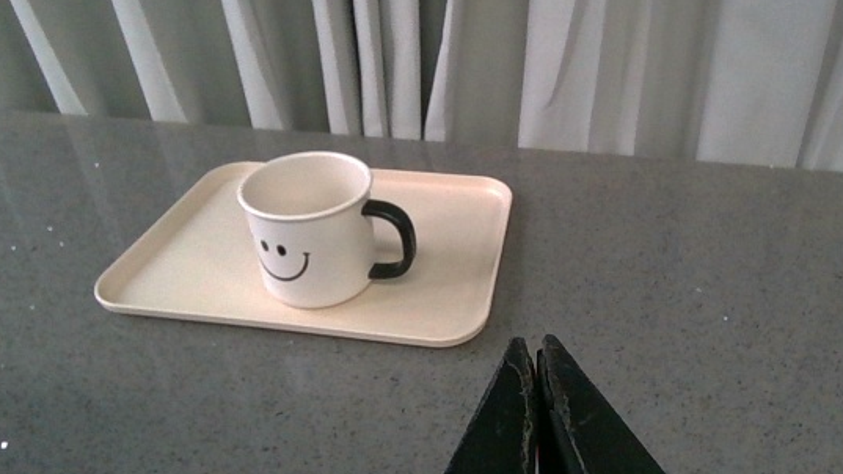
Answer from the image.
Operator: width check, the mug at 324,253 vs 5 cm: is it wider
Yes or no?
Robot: Yes.
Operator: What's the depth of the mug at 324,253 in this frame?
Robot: 43.3 cm.
